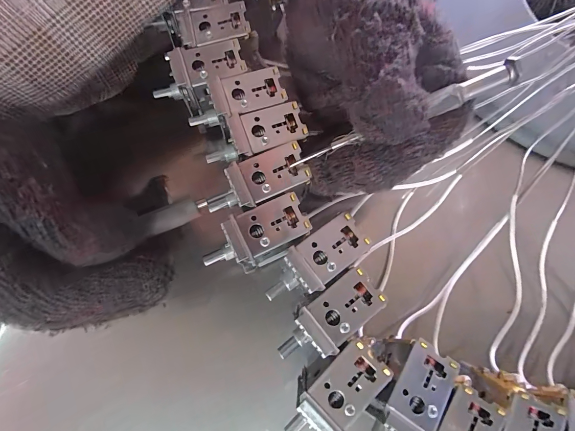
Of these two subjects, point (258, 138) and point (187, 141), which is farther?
point (187, 141)

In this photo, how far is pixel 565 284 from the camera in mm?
205

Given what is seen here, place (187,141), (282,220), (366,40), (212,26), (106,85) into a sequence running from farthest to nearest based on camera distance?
(187,141), (106,85), (212,26), (282,220), (366,40)

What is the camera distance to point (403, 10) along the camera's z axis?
123mm

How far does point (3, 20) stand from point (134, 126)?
11.1 centimetres

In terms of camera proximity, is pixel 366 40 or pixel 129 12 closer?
pixel 366 40

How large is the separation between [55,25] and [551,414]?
0.280m

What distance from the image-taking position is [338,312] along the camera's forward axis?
139mm

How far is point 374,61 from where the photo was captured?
0.118 metres

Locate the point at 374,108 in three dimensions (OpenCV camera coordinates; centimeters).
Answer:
(3.2, -4.0, 11.6)

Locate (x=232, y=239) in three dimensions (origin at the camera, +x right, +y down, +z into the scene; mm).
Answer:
(-25, 11, 143)

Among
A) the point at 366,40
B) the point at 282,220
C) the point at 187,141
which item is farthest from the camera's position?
the point at 187,141

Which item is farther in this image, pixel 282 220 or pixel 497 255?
pixel 497 255

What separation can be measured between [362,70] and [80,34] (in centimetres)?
14.0

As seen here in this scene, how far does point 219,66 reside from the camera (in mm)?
168

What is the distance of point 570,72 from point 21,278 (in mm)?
272

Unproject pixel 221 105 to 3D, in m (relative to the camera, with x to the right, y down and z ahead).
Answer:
(-0.034, -0.057, 0.161)

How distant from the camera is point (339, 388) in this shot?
0.131 m

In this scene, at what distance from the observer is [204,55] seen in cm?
16.8

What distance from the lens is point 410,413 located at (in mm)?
128

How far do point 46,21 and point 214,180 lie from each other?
0.148 m

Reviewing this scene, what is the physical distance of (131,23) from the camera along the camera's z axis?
163 mm

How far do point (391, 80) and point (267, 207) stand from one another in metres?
0.074
